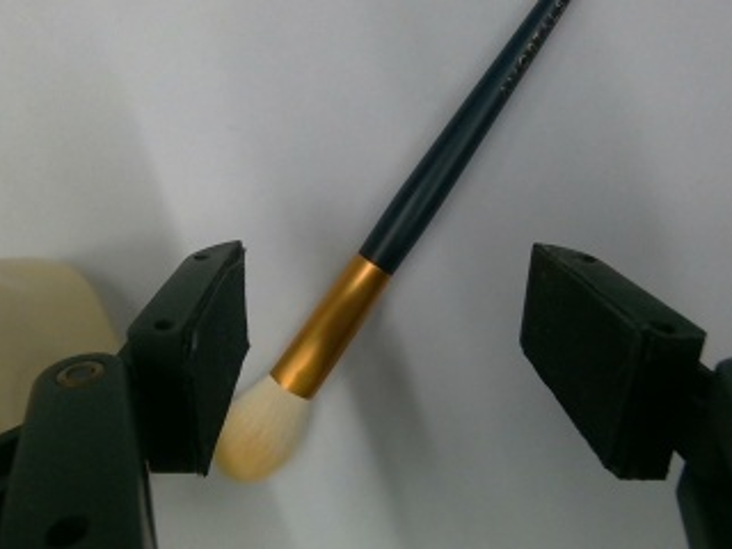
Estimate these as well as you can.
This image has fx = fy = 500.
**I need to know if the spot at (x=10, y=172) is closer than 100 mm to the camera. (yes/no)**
no

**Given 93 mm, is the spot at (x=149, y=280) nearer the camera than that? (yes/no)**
no

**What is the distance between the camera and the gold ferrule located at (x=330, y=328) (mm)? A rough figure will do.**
146 mm

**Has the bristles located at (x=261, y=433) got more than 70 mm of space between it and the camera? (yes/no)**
yes

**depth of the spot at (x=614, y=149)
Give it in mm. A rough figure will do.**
150 mm

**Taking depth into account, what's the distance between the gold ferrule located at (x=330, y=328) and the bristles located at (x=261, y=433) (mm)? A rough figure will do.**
38 mm

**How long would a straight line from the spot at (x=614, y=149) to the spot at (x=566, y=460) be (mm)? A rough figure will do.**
97 mm

